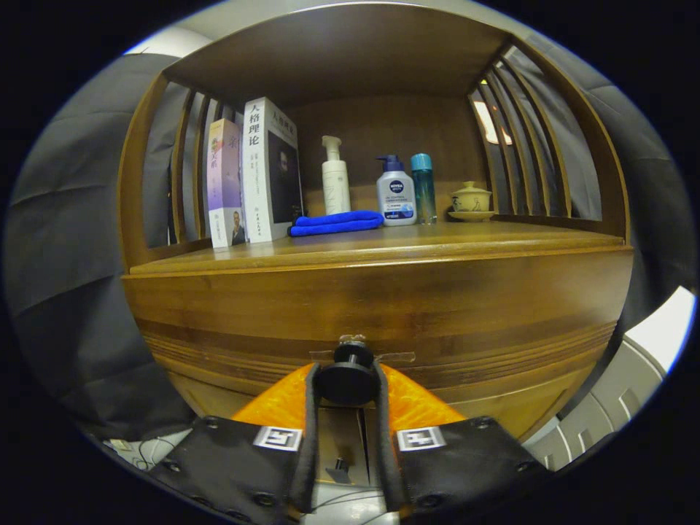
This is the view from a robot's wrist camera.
Query: Determine whether pixel (x=302, y=192) is positioned at a distance of less than 0.26 m from the camera.
Result: no
Query: Measure how far the white-and-blue pump bottle seen at (x=396, y=191) and the folded blue cloth seen at (x=335, y=227) are from each other. Answer in metres.
Result: approximately 0.124 m
Query: What depth would a depth sensor at the camera report for the round black knob seen at (x=347, y=379), in metres?
Result: approximately 0.113 m
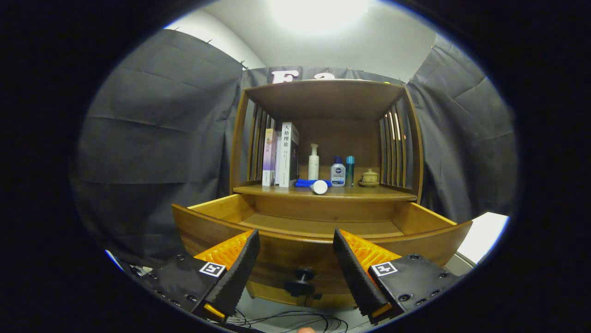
Query: Determine whether the small lidded pot seen at (x=369, y=177) is positioned at a distance of less than 0.36 m from the camera.
Result: no
Query: Measure how far the dark round knob seen at (x=301, y=275) and the small lidded pot seen at (x=369, y=177) are from each other. Answer in metres.
Result: approximately 0.520 m
Query: What depth would a depth sensor at the camera report for the dark round knob seen at (x=301, y=275), in metres?
Result: approximately 0.156 m
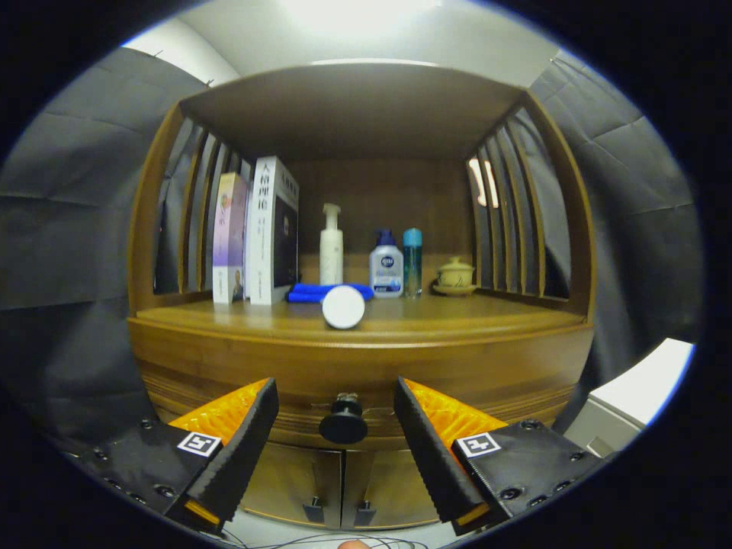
Query: Determine whether pixel (x=384, y=171) is positioned at a distance of less than 0.72 m from the camera.
Result: yes
Query: Measure how far the white cylinder seen at (x=344, y=306) and the countertop seen at (x=459, y=316) are from each other. Answer in metres.
Result: approximately 0.142 m
Query: What depth would a depth sensor at the camera report for the white cylinder seen at (x=344, y=306), in metres?
Result: approximately 0.209 m
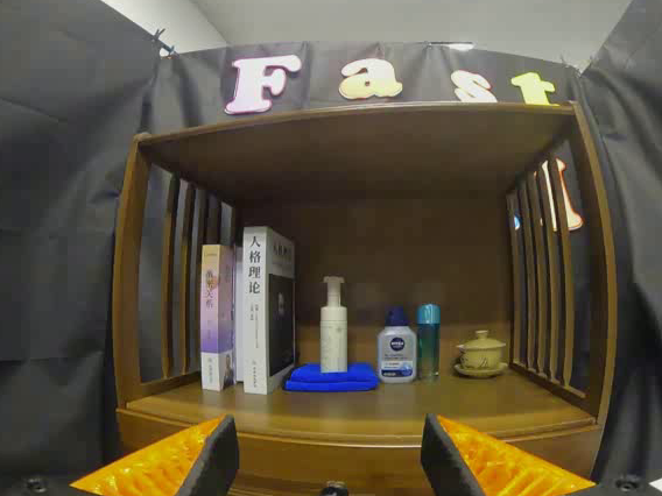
Query: Determine whether the bench seen at (x=387, y=410) is positioned at a distance of less than 0.2 m from the camera.
Result: no
Query: Measure how far the folded blue cloth seen at (x=331, y=377) and the bench seen at (x=387, y=410) are from each other. Answer in metres.
Result: approximately 0.121 m
Query: What depth would a depth sensor at the camera report for the slim teal bottle seen at (x=428, y=340), in metres?
Result: approximately 0.563 m
